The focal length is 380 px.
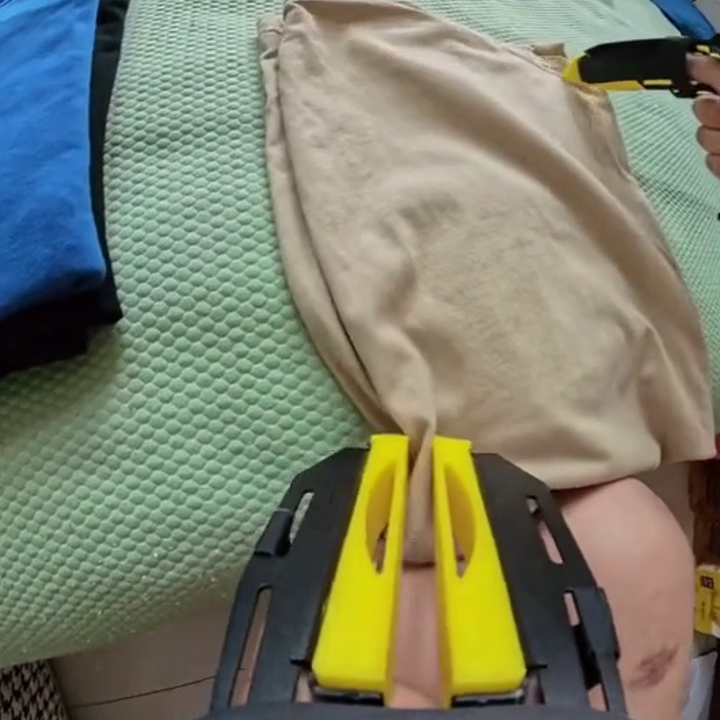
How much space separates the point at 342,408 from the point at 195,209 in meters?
0.137

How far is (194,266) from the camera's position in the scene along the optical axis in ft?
0.641

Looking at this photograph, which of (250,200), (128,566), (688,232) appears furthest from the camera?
(688,232)

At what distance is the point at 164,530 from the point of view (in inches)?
6.81

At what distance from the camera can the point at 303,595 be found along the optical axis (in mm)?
67

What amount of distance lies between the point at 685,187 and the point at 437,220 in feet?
1.193

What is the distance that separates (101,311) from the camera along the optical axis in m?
0.169

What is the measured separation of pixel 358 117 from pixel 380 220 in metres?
0.084

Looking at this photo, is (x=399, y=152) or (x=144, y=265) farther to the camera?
(x=399, y=152)

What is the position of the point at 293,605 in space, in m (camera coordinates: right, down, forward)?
(-0.015, 0.048, 0.066)

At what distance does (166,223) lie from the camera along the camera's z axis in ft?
0.641

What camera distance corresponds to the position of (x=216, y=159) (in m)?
0.209

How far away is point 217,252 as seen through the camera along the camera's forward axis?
19.9cm

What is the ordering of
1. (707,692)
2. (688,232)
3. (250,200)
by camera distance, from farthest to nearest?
(707,692)
(688,232)
(250,200)

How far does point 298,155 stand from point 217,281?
0.088 meters

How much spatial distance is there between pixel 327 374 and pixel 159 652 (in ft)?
2.265

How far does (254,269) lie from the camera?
0.201 meters

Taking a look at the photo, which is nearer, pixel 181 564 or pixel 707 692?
pixel 181 564

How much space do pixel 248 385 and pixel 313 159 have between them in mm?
135

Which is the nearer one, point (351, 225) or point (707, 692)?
point (351, 225)

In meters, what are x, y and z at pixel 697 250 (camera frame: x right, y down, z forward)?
(0.350, -0.147, 0.308)

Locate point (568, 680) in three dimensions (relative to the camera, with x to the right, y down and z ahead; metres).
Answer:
(0.036, 0.055, 0.044)

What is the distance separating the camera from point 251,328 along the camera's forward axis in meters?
0.197
